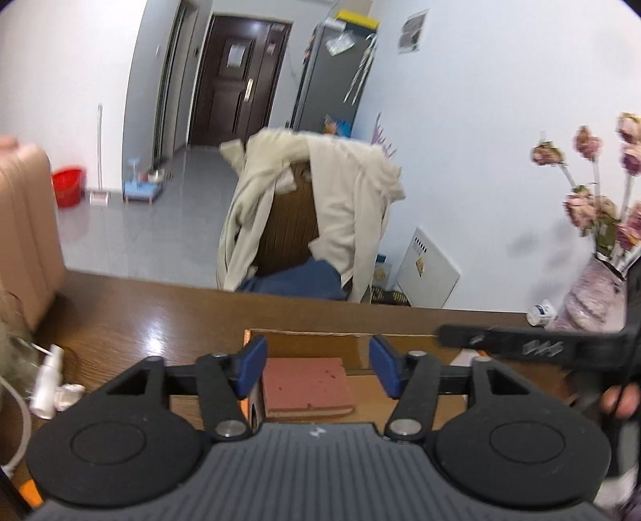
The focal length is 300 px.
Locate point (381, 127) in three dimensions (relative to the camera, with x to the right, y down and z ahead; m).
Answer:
(0.450, -1.021, 1.998)

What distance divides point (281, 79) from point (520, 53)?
371.7 centimetres

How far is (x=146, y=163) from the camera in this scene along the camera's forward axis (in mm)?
2602

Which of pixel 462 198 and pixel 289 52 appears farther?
pixel 289 52

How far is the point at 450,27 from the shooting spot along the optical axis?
112.5 centimetres

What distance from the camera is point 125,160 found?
6.787 feet

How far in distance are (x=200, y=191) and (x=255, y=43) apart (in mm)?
2519

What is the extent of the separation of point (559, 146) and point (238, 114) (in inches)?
164.70

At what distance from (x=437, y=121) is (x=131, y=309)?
4.967 ft

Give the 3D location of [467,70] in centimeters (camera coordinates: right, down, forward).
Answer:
(68.9, -92.1, 105.3)

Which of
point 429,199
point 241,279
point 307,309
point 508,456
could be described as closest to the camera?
point 508,456

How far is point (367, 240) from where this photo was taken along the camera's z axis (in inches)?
38.45

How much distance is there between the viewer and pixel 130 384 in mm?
79

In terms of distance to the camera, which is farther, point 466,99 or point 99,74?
point 99,74

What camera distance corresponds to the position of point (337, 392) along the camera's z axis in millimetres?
320

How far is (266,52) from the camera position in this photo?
134.04 inches

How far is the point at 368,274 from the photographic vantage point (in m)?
1.038
